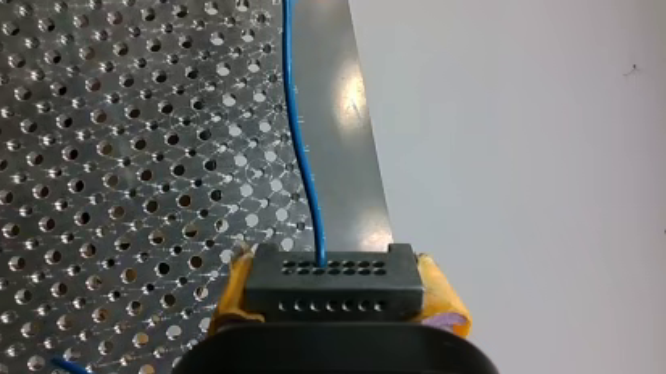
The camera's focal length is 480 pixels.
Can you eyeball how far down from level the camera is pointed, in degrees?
75
